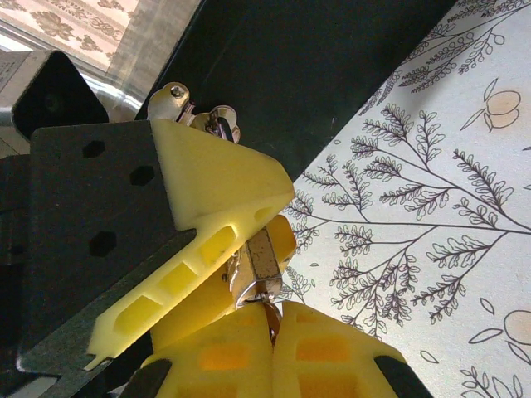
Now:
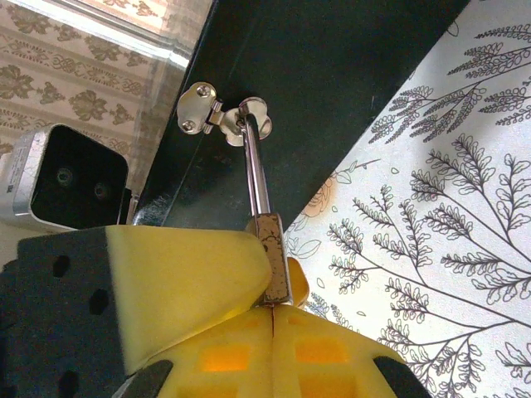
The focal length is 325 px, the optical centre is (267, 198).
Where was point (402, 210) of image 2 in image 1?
[345, 169]
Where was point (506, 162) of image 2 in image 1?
[420, 116]
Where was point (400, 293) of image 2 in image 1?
[348, 235]
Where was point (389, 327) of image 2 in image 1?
[340, 267]
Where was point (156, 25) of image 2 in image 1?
[99, 59]
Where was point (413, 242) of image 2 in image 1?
[356, 192]
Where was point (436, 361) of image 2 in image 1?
[381, 280]
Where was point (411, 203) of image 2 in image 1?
[353, 163]
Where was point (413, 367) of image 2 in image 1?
[363, 293]
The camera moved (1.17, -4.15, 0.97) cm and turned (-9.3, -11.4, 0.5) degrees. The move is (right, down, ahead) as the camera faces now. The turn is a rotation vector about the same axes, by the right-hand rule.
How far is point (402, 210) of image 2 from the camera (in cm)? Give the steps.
Match in image 1: (345, 169)
Lens distortion: small
Without the rotation = (345, 169) rotated by (9.3, 11.4, -0.5) degrees = (421, 109)
Disparity in y = 109 - 210 = -101 px
Pixels from centre = 109 - 198 = -89 px
Depth = (focal length * move down - pixels from centre * move ahead) / disparity = (325 * (-4.15) - (-89) * 0.97) / (-101) = (-1348.75 - (-86.33)) / (-101) = -1262.42 / (-101) = 12.5 cm
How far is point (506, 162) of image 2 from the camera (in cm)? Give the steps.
Match in image 1: (420, 116)
Lens distortion: small
Without the rotation = (420, 116) rotated by (9.3, 11.4, -0.5) degrees = (521, 39)
Disparity in y = 39 - 162 = -123 px
Pixels from centre = 39 - 198 = -159 px
Depth = (focal length * move down - pixels from centre * move ahead) / disparity = (325 * (-4.15) - (-159) * 0.97) / (-123) = (-1348.75 - (-154.23)) / (-123) = -1194.52 / (-123) = 9.7 cm
